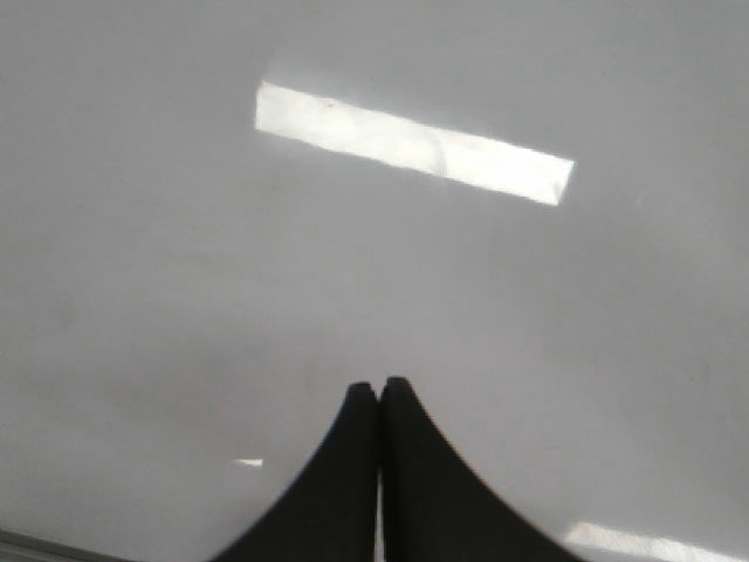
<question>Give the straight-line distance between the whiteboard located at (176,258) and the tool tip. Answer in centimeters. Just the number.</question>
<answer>10.9</answer>
